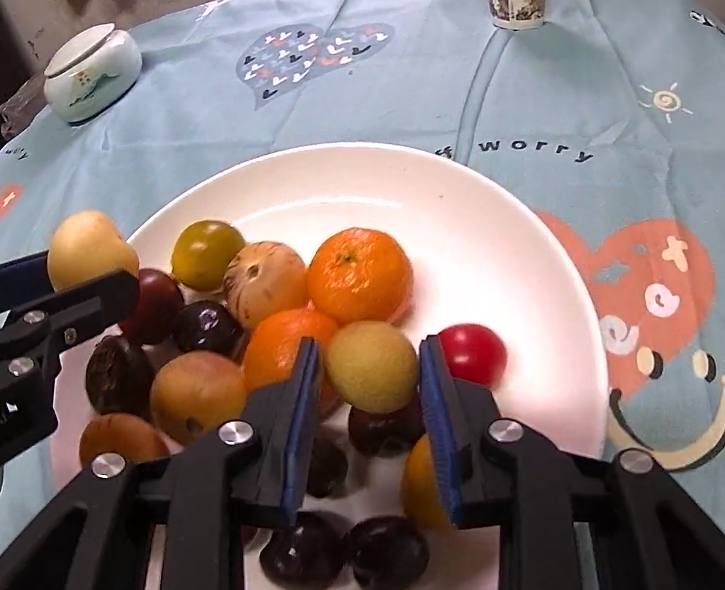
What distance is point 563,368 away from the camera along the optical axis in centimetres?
15.5

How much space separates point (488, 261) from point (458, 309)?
2.6cm

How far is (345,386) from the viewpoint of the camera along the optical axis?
114 mm

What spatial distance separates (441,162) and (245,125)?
0.20m

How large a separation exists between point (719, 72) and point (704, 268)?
0.672 ft

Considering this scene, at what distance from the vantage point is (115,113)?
1.335ft

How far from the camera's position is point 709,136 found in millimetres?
206

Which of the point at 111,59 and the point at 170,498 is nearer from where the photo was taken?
the point at 170,498

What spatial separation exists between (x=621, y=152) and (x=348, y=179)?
0.555 ft

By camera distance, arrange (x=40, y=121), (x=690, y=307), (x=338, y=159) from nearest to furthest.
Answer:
(x=690, y=307) → (x=338, y=159) → (x=40, y=121)

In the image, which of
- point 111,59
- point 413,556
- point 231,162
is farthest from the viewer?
point 111,59

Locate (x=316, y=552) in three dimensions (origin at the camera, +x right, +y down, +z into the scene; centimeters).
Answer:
(-1.6, 9.1, 13.3)

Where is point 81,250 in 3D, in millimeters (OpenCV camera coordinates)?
(-102, -13, 134)

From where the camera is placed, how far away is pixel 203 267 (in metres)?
0.20

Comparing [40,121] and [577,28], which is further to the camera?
[40,121]

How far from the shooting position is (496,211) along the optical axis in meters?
0.19

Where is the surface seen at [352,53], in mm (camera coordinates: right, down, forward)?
(-10, -221, 358)

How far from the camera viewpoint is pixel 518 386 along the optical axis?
0.17 meters

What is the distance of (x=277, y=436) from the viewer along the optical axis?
0.268ft

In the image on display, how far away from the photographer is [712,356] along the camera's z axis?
0.500ft

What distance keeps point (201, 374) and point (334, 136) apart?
0.655 feet

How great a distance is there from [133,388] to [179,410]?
38 mm
